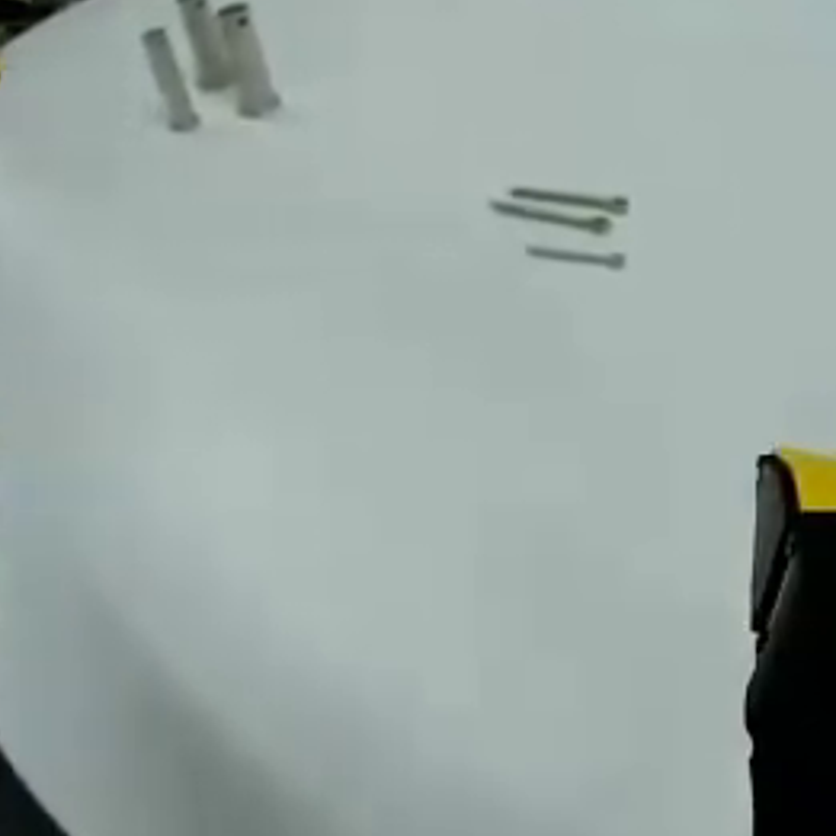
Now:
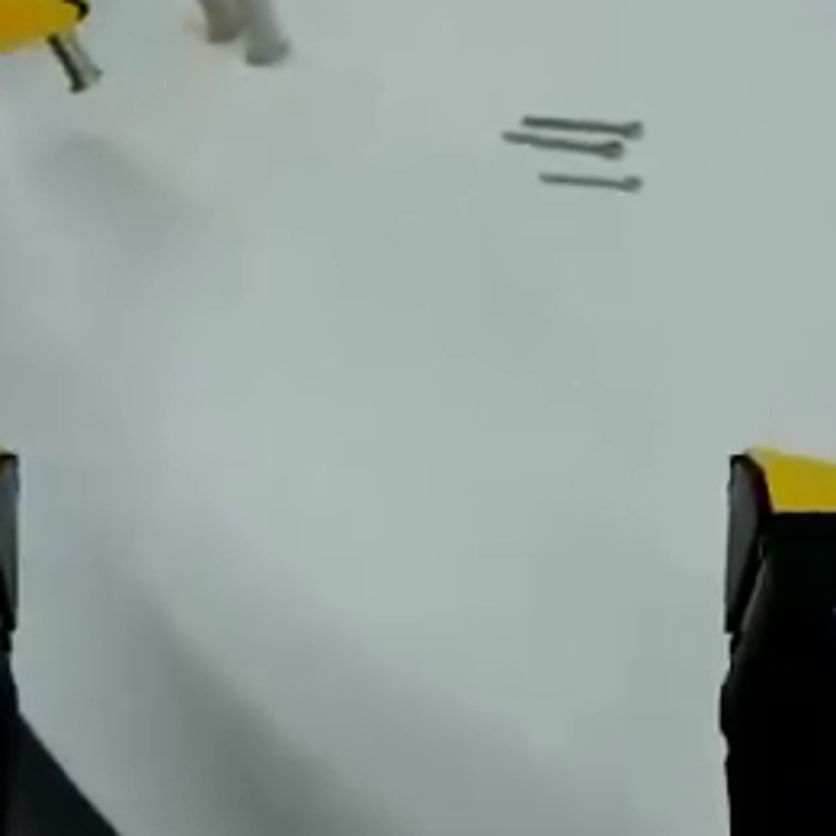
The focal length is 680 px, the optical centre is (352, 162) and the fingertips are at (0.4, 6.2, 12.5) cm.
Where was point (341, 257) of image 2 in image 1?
[325, 321]
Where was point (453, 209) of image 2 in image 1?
[438, 278]
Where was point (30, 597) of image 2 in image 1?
[3, 600]
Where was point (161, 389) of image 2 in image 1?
[144, 433]
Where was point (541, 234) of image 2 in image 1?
[526, 307]
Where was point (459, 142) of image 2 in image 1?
[446, 208]
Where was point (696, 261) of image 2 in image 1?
[677, 337]
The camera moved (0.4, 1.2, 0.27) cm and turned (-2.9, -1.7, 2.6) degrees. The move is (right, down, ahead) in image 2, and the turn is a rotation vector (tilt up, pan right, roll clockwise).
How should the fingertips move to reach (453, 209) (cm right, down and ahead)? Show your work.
In image 1: (438, 278)
Lens distortion: small
Corrected for the turn = (438, 278) rotated by (2.9, 1.7, -2.6) degrees = (462, 239)
Parallax in y = 239 - 209 = 30 px
Pixels from centre = 239 - 162 = 77 px
Depth = (focal length * move down - pixels from centre * move ahead) / parallax = (680 * 1.2 - 77 * 0.27) / 30 = (816 - 20.79) / 30 = 795.21 / 30 = 26.5 cm
Right of the camera = (x - centre x) * depth / focal length = (453 - 352) * 26.5 / 680 = 3.9 cm
Down from the camera = (y - centre y) * depth / focal length = (209 - 162) * 26.5 / 680 = 1.8 cm
From the fingertips = (right, down, depth) - fingertips = (3.9, 1.8, 26.5) - (0.4, 6.2, 12.5) = (3.5, -4.4, 14.0) cm
Between the fingers? no
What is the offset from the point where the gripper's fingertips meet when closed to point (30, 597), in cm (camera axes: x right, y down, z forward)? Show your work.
In image 1: (3, 600)
Lens distortion: too large to triangulate
Depth ≈ 16.6 cm
Right of the camera ≈ -10.3 cm
Down from the camera ≈ 13.9 cm
From the fingertips = (right, down, depth) - fingertips = (-10.3, 13.9, 16.6) - (0.4, 6.2, 12.5) = (-10.7, 7.7, 4.1) cm
Between the fingers? no
